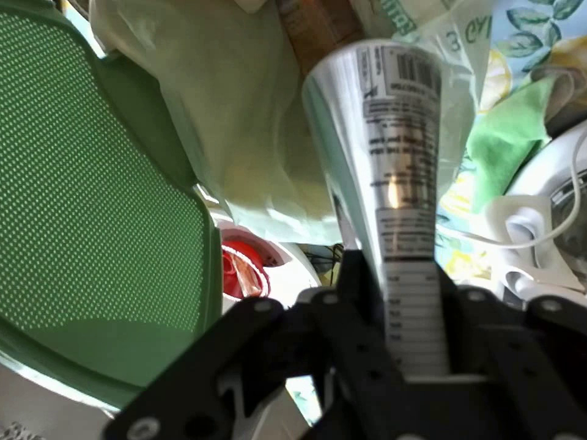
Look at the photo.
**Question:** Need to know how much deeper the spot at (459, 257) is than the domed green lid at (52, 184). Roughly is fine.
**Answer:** ~366 millimeters

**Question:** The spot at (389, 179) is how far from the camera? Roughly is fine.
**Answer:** ~140 millimeters

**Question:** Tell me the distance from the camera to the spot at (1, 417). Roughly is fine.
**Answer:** ~1280 millimeters

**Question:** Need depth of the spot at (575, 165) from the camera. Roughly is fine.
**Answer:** ~403 millimeters

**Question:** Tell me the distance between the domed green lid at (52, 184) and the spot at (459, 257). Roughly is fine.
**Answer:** ~527 millimeters

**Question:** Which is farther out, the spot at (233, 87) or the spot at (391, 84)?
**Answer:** The spot at (233, 87)

